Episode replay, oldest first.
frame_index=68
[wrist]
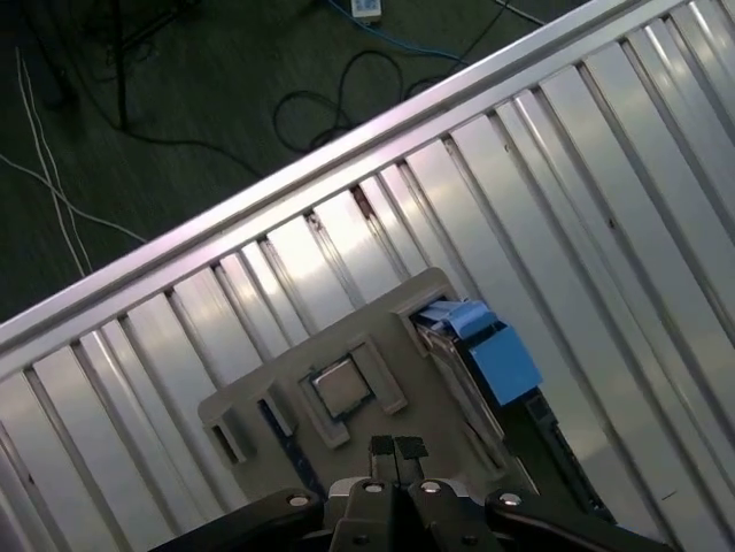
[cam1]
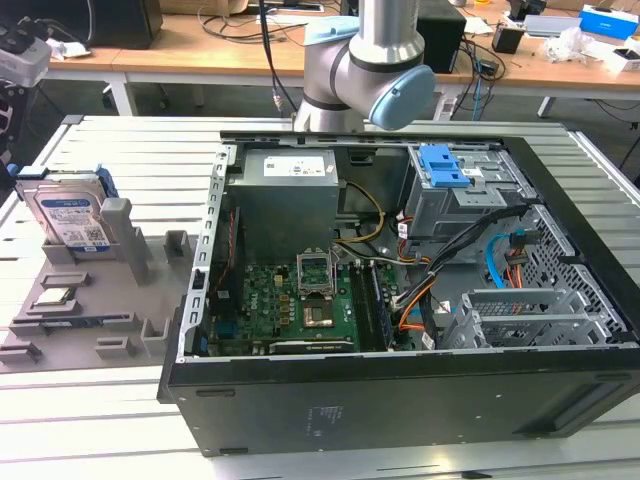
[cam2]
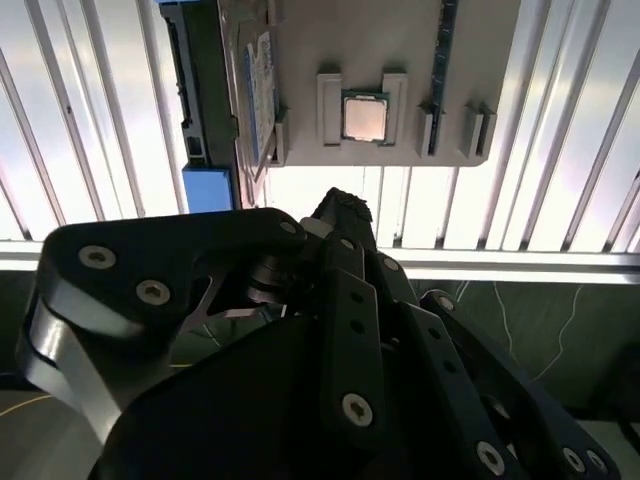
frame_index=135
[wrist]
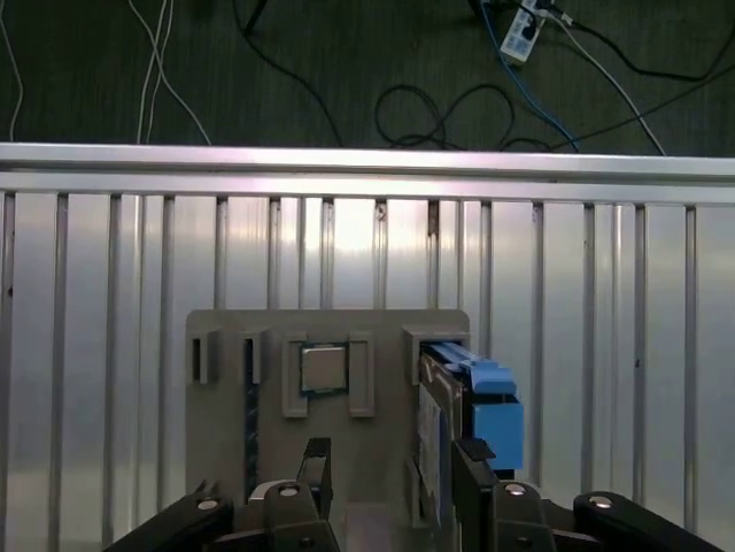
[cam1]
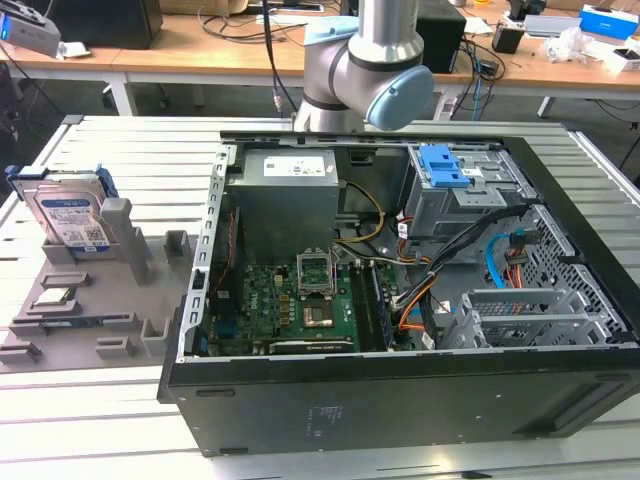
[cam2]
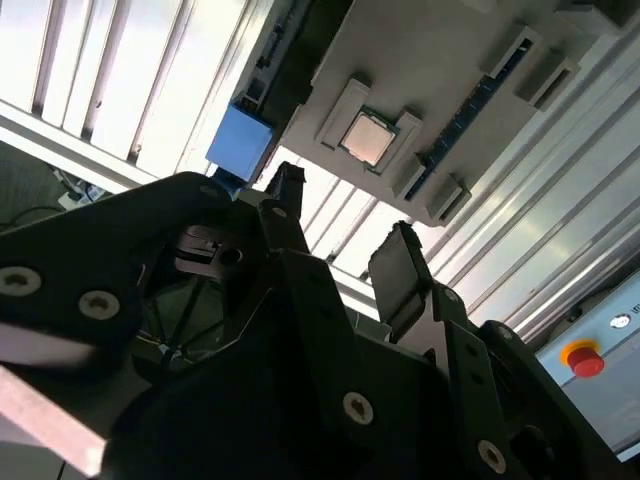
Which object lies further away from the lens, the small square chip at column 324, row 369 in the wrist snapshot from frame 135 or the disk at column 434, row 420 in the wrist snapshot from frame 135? small square chip
